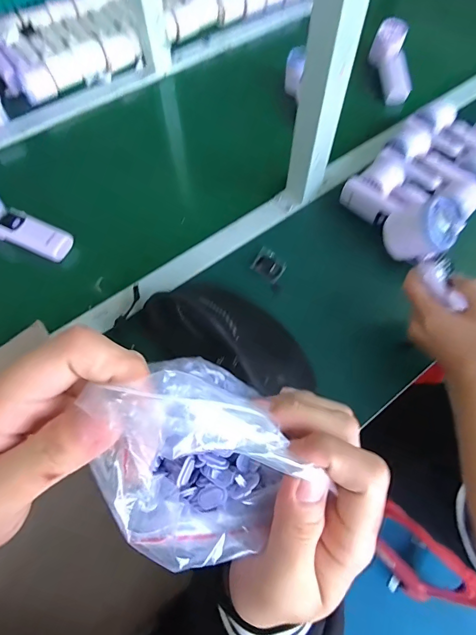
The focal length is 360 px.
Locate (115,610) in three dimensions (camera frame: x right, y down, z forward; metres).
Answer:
(-0.121, 0.291, 0.360)

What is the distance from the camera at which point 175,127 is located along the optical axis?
0.873 meters

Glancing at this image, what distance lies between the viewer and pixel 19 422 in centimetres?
13.9

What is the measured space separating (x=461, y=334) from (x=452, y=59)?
3.032 feet

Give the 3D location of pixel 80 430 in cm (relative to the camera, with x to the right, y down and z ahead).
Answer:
(-6.0, 4.3, 13.9)

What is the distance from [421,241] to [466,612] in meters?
1.049

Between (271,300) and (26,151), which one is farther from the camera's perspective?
(26,151)

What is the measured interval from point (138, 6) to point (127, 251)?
57.3 cm

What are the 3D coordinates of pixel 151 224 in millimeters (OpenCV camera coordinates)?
(-253, -272, 1057)

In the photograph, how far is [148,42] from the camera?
26.65 inches

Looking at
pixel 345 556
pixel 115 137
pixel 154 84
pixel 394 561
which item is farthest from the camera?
pixel 394 561

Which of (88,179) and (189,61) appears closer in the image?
(189,61)

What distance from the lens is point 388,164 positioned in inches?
22.11

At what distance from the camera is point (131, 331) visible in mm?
469

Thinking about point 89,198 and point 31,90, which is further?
point 89,198

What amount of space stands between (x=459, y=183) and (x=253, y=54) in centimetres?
60.2

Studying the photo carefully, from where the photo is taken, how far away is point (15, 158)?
70.3 centimetres

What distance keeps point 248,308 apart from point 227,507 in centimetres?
39.3

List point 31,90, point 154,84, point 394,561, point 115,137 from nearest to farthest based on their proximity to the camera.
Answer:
1. point 31,90
2. point 154,84
3. point 115,137
4. point 394,561

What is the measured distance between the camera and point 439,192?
54.7 centimetres

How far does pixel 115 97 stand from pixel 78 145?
0.434ft

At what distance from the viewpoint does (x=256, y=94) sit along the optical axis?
36.50 inches

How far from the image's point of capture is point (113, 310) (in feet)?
1.646
